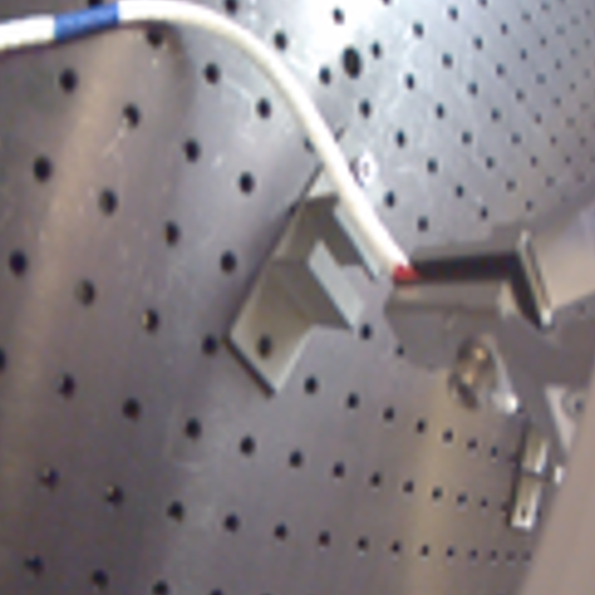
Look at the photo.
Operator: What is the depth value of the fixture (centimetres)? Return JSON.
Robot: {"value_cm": 18.8}
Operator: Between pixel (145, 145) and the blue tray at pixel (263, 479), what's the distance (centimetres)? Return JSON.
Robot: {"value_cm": null}
